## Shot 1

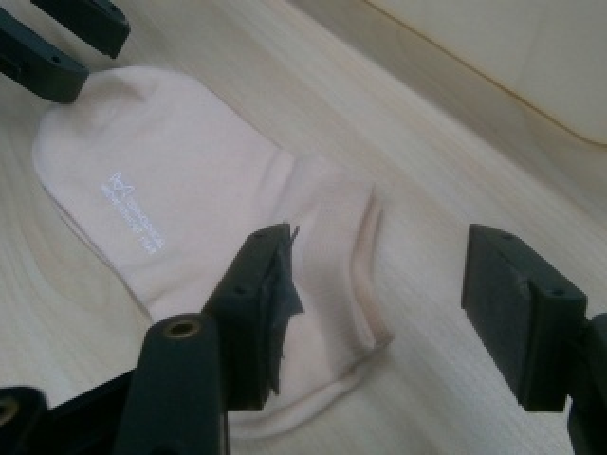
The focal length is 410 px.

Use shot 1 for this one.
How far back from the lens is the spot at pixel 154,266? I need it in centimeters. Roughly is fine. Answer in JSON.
{"estimate_cm": 17}

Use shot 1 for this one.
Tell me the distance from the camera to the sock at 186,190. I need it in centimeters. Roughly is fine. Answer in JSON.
{"estimate_cm": 18}

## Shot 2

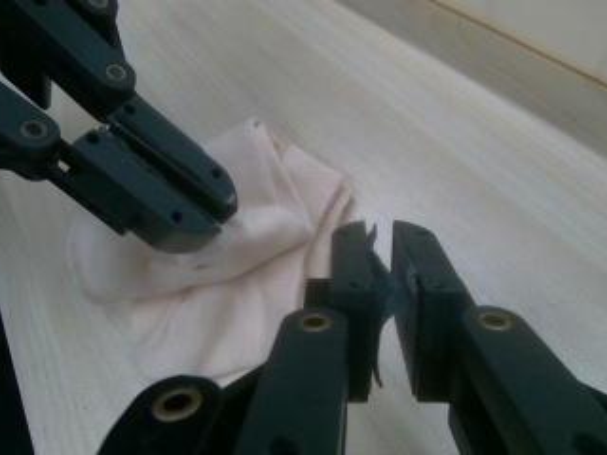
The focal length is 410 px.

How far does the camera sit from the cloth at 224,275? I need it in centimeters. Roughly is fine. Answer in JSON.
{"estimate_cm": 16}

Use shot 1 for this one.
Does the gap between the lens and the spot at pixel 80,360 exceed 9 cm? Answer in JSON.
{"estimate": true}

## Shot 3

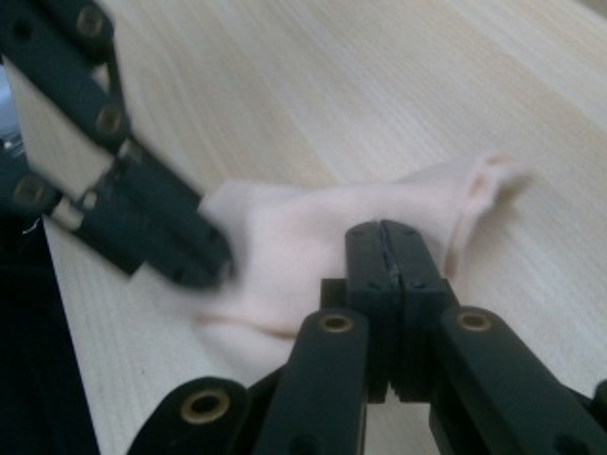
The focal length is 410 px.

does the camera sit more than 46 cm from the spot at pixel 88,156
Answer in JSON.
{"estimate": false}

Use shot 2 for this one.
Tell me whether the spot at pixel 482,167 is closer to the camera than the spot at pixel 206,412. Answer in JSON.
{"estimate": false}

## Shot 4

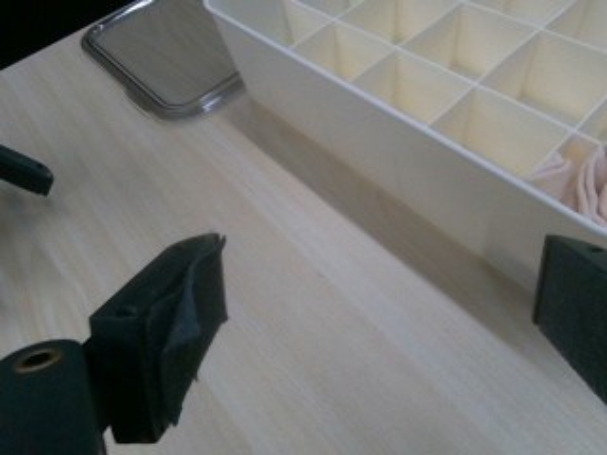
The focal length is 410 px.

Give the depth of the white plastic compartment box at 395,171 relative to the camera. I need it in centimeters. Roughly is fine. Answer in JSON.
{"estimate_cm": 21}

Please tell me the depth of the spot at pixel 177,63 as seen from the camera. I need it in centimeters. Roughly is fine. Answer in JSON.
{"estimate_cm": 37}

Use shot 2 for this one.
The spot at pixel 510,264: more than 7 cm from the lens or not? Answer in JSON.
{"estimate": true}

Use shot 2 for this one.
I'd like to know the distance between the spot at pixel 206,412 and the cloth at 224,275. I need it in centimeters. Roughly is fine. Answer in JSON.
{"estimate_cm": 11}

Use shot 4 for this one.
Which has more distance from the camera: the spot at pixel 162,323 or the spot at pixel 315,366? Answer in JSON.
{"estimate": "spot at pixel 315,366"}

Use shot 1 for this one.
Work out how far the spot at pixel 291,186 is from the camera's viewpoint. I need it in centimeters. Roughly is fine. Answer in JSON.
{"estimate_cm": 18}

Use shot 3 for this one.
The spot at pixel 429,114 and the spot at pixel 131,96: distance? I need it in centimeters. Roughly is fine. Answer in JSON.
{"estimate_cm": 14}

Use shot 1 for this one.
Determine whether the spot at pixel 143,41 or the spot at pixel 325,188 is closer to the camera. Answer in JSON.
{"estimate": "spot at pixel 325,188"}

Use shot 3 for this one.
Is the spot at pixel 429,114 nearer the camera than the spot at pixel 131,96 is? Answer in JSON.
{"estimate": true}

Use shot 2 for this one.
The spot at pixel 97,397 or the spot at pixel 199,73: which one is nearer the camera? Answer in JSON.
{"estimate": "spot at pixel 97,397"}

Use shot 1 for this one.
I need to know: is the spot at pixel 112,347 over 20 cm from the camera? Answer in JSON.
{"estimate": false}

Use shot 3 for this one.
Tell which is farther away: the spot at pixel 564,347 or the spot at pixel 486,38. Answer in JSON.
{"estimate": "spot at pixel 486,38"}

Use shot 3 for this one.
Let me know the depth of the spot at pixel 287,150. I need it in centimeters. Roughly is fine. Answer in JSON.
{"estimate_cm": 16}

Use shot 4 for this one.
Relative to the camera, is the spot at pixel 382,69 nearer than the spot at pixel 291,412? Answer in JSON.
{"estimate": false}

